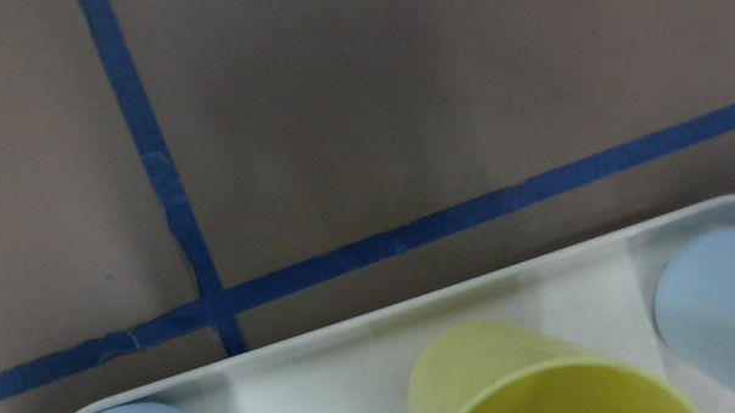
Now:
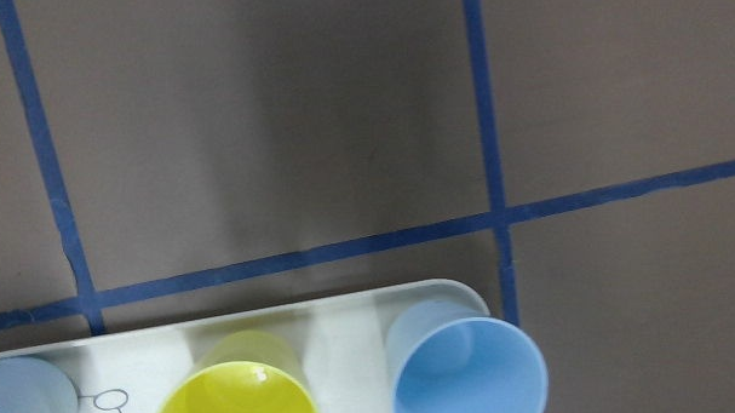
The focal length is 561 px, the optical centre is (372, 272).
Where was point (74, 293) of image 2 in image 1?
[194, 296]
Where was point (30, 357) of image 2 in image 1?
[144, 403]
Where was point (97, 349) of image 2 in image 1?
[238, 376]
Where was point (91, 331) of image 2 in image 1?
[225, 349]
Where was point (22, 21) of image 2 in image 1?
out of view
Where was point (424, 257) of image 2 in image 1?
[687, 170]
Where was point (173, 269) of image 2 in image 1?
[333, 238]
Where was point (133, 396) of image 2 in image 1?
out of view
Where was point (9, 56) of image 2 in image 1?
out of view
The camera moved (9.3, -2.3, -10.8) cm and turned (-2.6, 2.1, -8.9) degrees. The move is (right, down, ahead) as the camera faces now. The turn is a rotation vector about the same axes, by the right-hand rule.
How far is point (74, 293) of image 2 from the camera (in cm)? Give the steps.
Match in image 1: (194, 296)
Lens distortion: small
Corrected for the turn = (194, 296) rotated by (2.6, -2.1, 8.9) degrees = (172, 241)
Parallax in x = 172 − 74 = 98 px
Pixels from centre = 172 − 372 = -200 px
Depth = (focal length × move right − pixels from centre × move ahead) / parallax = (561 × 9.3 − (-200) × (-10.8)) / 98 = (5217.3 − 2160) / 98 = 3057.3 / 98 = 31.2 cm
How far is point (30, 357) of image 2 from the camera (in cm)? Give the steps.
Match in image 1: (144, 403)
Lens distortion: small
Corrected for the turn = (144, 403) rotated by (2.6, -2.1, 8.9) degrees = (106, 340)
Parallax in x = 106 − 30 = 76 px
Pixels from centre = 106 − 372 = -266 px
Depth = (focal length × move right − pixels from centre × move ahead) / parallax = (561 × 9.3 − (-266) × (-10.8)) / 76 = (5217.3 − 2872.8) / 76 = 2344.5 / 76 = 30.8 cm
